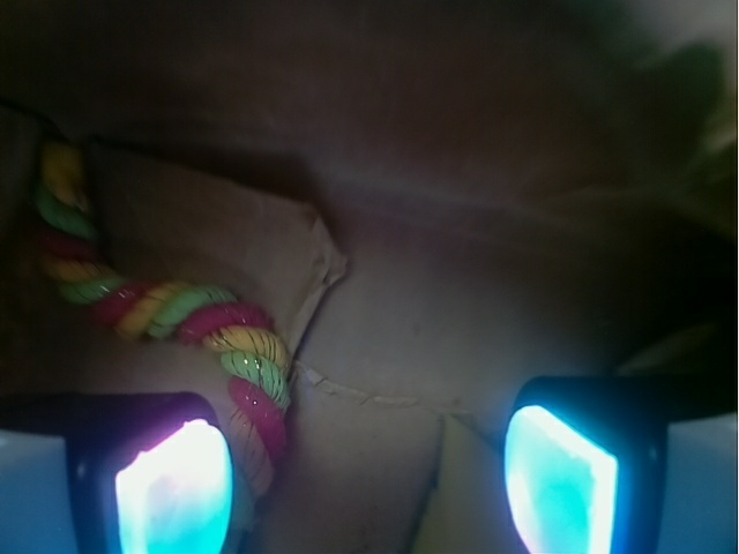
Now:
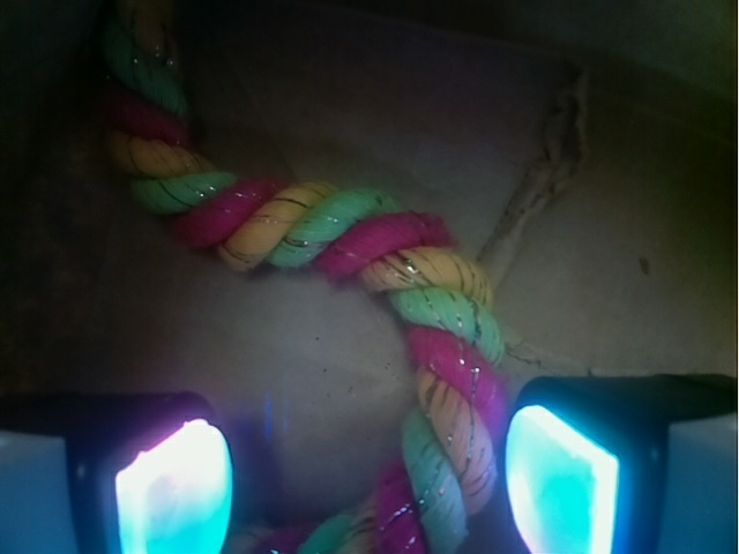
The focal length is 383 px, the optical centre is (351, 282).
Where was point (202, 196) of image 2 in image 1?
[100, 295]
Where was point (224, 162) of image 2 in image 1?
[123, 264]
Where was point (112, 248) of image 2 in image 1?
[51, 325]
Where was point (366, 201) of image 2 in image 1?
[200, 297]
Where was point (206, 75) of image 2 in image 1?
[110, 204]
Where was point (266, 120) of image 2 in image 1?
[150, 235]
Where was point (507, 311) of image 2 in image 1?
[309, 360]
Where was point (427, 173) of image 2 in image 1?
[256, 269]
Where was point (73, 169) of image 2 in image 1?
[22, 275]
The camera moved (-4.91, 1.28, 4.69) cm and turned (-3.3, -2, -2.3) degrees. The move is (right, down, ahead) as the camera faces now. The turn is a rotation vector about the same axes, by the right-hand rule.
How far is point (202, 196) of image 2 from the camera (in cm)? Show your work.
Match in image 1: (100, 295)
Lens distortion: too large to triangulate
Estimated depth: about 8.3 cm
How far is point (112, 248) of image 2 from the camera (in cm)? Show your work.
Match in image 1: (51, 325)
Lens distortion: too large to triangulate
Estimated depth: about 9.8 cm
